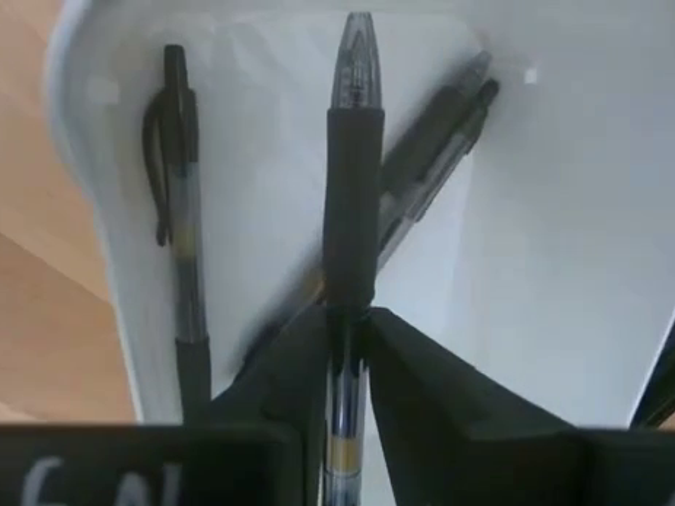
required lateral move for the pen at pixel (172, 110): Left.
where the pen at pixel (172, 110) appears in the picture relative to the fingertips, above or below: Above.
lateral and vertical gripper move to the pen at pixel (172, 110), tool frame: Left by 5 cm, up by 5 cm.
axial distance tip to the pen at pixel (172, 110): 4 cm.
